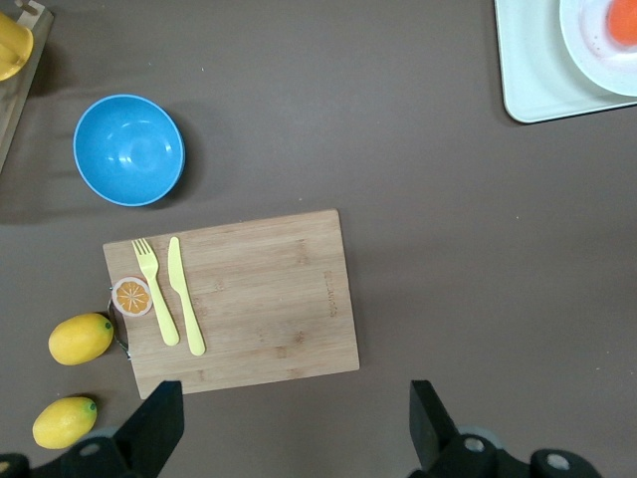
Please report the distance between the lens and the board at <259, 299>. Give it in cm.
54.6 cm
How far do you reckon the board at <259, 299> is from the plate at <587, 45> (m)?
0.559 m
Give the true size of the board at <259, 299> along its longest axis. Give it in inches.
13.3 in
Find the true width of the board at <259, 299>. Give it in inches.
9.4 in
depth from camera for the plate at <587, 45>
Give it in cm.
50.7 cm
